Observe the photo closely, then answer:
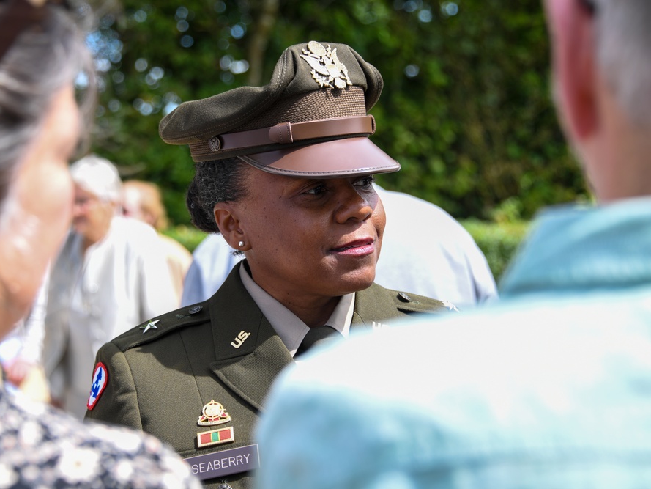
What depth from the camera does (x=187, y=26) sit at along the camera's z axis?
1009 centimetres

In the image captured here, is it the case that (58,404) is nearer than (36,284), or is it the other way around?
(36,284)

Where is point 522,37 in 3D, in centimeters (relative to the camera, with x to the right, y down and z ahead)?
(256, -268, 1096)

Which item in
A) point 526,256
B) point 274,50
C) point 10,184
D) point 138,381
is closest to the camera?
point 526,256

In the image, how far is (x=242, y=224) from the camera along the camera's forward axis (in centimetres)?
245

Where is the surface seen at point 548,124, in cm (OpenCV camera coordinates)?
(292, -156, 1104)

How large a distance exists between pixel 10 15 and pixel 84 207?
4.20 m

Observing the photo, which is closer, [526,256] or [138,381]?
[526,256]

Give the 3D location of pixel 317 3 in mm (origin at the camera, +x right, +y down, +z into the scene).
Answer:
(-97, -2882, 10086)

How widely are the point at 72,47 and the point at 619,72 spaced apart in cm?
75

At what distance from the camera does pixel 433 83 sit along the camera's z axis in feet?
34.8

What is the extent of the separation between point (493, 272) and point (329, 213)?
602 cm

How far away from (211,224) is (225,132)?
37 cm

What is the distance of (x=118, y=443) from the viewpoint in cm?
108

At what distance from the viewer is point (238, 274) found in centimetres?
255

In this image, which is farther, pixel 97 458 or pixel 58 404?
pixel 58 404

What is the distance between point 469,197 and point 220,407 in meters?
9.12

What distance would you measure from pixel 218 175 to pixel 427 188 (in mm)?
8229

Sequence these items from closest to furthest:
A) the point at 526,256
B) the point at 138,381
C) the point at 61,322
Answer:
1. the point at 526,256
2. the point at 138,381
3. the point at 61,322

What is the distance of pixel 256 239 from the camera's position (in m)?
2.40

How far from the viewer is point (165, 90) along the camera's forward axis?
31.9 feet

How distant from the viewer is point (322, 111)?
7.93ft

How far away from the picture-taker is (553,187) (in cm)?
1102
